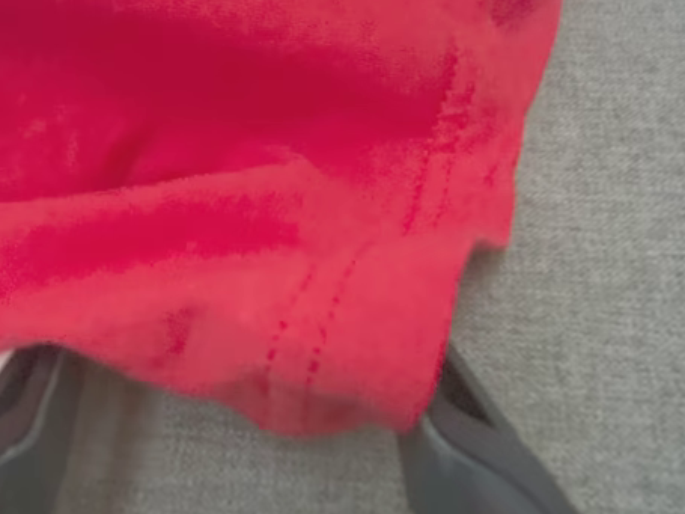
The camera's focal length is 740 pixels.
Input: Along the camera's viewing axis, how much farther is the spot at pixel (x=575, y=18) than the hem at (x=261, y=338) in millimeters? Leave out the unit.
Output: 75
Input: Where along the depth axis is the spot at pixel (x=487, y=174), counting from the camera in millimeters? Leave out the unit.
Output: 125
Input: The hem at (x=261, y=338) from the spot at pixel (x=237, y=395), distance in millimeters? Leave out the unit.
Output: 9
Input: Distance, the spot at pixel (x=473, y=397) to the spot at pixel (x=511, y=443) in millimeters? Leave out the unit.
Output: 8
